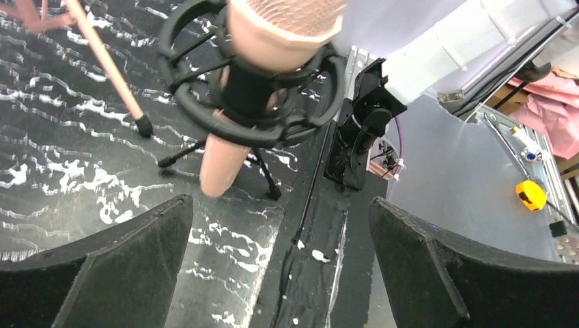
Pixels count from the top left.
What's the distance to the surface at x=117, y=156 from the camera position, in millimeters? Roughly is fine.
It's 394mm away.
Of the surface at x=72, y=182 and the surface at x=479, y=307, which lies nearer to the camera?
The surface at x=479, y=307 is nearer the lens.
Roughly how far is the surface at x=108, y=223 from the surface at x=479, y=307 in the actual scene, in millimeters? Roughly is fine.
Looks like 381mm.
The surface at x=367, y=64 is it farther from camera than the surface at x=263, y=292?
Yes.
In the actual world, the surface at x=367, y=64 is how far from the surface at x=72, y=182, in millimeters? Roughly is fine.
About 626mm, straight-line.
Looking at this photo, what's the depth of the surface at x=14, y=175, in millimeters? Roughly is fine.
Around 343mm.
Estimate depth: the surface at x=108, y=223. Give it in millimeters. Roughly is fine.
Looks like 349mm.
